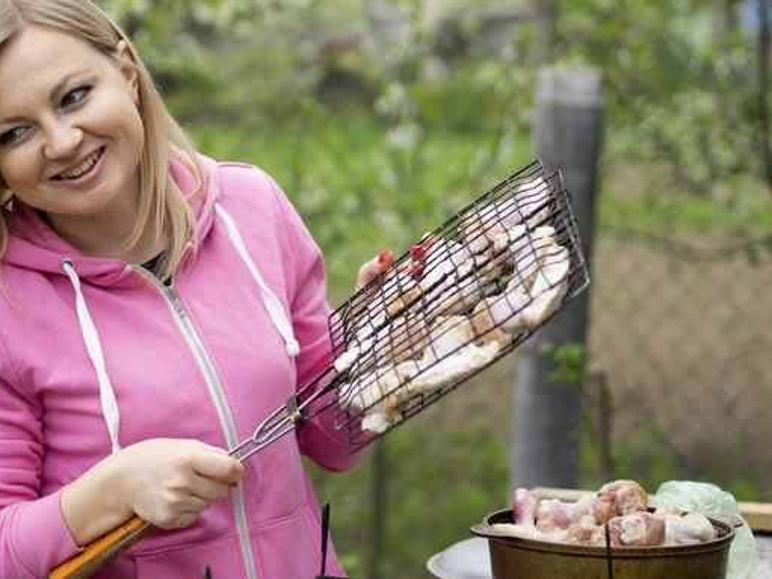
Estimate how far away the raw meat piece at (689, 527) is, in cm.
220.2
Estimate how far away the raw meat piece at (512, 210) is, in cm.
228.4
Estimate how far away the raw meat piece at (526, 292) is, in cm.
219.3
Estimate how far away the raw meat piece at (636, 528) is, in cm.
217.6
